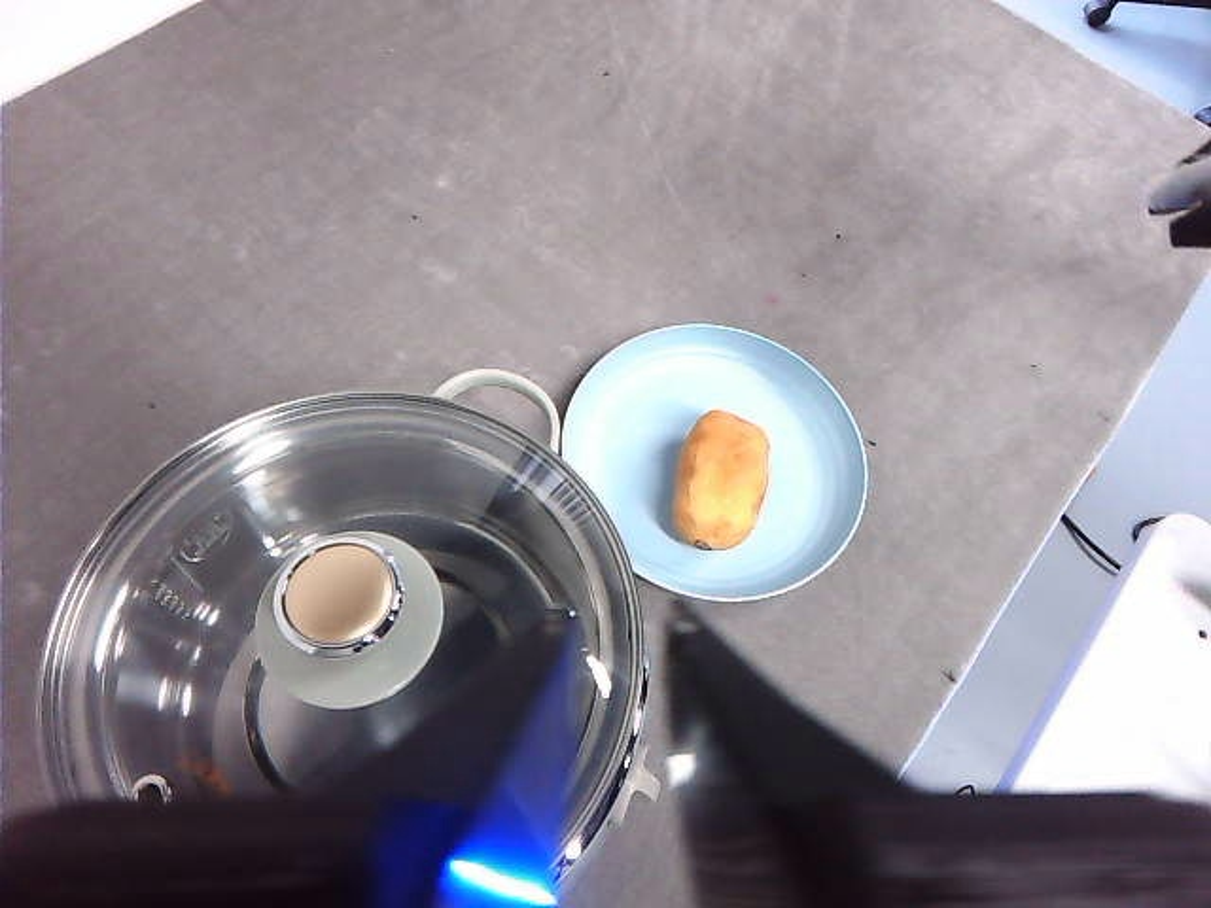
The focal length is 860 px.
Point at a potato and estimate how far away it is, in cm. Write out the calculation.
Position in the image: (719, 479)
Edges: (707, 549), (734, 415)
Size in the image = √((734 - 707)² + (549 - 415)²) = 137 px
Actual size ≈ 8.5 cm
Distance = focal length × actual size / size in the image = 860 × 8.5 / 137 = 53.4 cm
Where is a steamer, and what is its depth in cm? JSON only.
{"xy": [339, 644], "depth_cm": 31.3}
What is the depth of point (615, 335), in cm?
61.9
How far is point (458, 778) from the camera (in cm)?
8.1
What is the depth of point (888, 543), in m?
0.564
